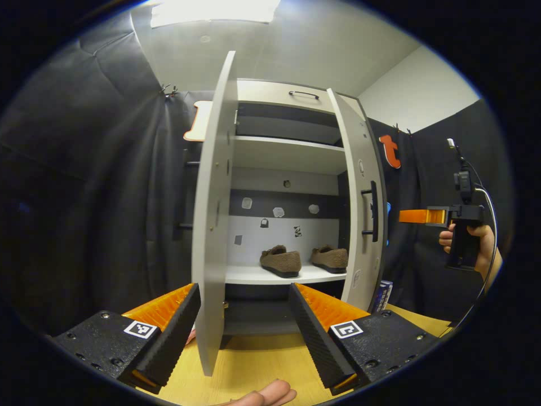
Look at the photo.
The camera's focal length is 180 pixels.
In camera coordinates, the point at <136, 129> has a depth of 557 millimetres.
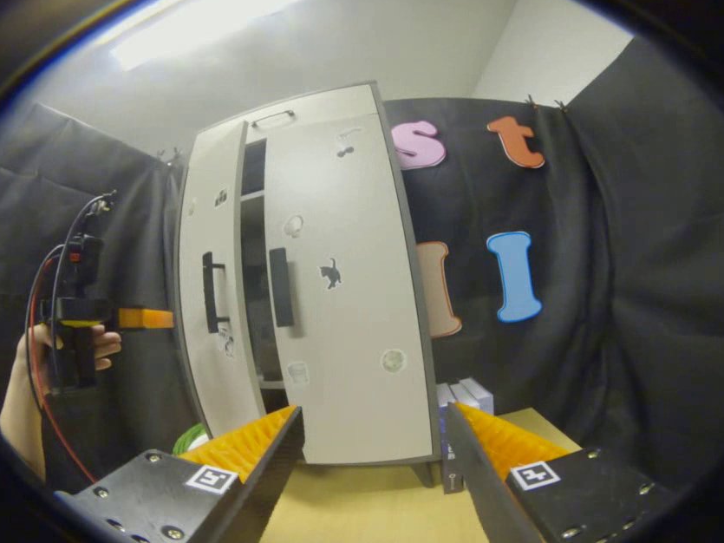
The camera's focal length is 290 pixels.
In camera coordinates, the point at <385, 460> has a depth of 410 millimetres.
